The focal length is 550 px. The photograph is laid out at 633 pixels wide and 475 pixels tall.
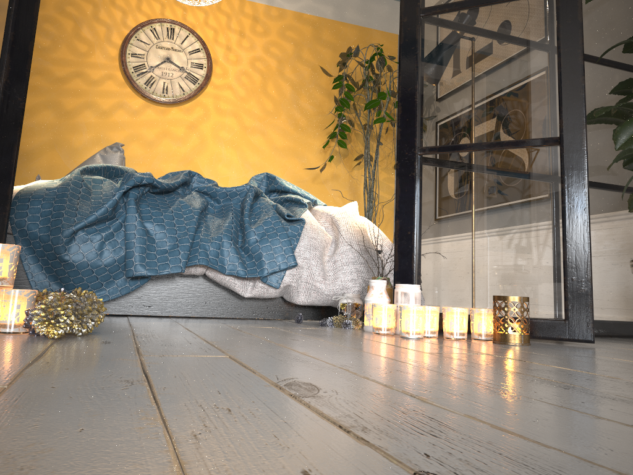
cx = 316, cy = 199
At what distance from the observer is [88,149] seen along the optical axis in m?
4.18

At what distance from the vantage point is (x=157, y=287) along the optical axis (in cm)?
216

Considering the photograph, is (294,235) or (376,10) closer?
(294,235)

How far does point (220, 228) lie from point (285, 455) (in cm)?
184

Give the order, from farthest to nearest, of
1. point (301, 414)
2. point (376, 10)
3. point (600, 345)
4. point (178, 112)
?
point (376, 10)
point (178, 112)
point (600, 345)
point (301, 414)

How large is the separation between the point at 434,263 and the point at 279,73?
3264mm

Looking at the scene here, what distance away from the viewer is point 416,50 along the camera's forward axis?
6.86 feet

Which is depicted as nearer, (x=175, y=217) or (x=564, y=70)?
(x=564, y=70)

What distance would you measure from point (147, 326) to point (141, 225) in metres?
0.52

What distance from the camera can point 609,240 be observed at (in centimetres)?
234

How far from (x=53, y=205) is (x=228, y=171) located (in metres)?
2.56

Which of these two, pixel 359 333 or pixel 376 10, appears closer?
pixel 359 333

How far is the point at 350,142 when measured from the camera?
16.3ft

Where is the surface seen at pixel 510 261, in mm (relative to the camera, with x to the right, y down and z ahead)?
(647, 206, 1825)

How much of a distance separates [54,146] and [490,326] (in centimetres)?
357

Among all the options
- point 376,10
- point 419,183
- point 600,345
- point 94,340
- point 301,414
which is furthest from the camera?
point 376,10

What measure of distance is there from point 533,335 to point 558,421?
4.12ft

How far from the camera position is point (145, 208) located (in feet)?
7.02

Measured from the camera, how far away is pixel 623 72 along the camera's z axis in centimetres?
251

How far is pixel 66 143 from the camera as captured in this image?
13.6 ft

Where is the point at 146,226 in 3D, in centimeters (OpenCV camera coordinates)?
(-65, 10, 208)

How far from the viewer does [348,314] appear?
2.07m

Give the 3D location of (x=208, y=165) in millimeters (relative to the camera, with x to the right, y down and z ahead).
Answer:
(-884, -284, 4483)
